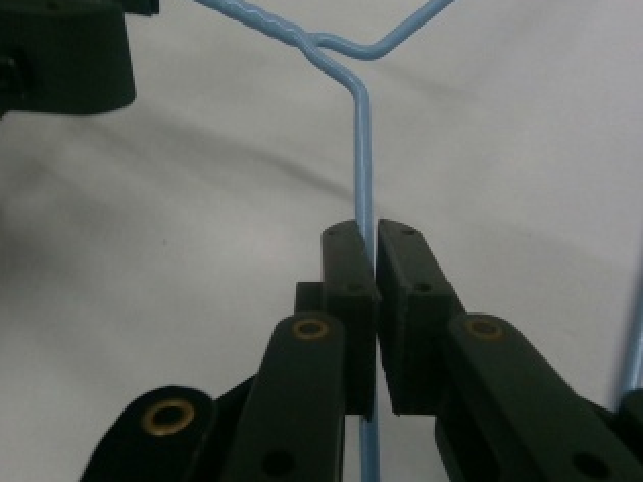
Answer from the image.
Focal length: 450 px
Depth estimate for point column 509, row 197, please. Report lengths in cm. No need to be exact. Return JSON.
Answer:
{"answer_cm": 15}
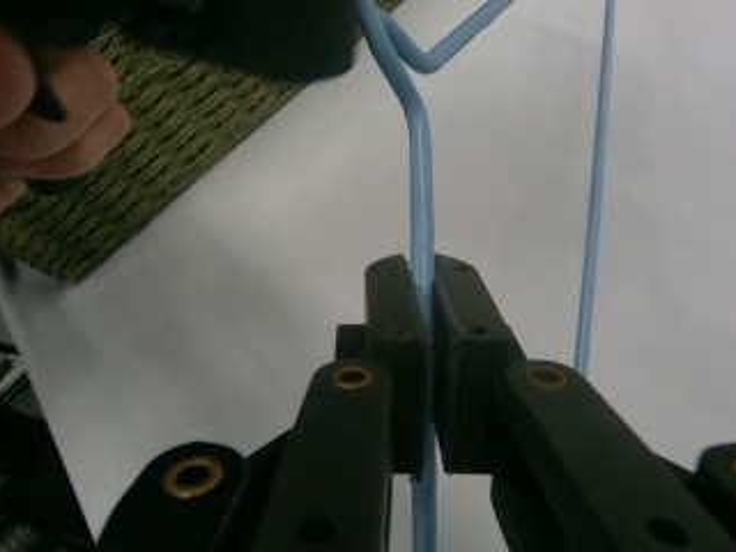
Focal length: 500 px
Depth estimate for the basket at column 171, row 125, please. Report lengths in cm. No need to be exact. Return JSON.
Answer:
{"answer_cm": 30}
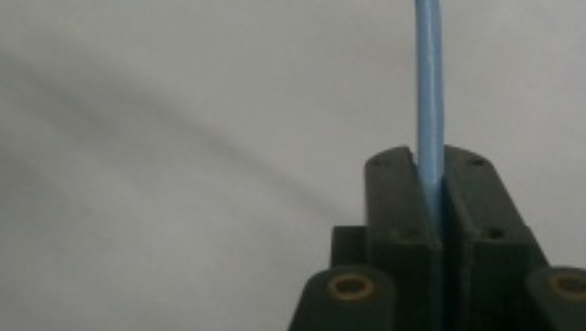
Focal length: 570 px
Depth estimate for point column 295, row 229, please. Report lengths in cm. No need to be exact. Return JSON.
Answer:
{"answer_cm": 17}
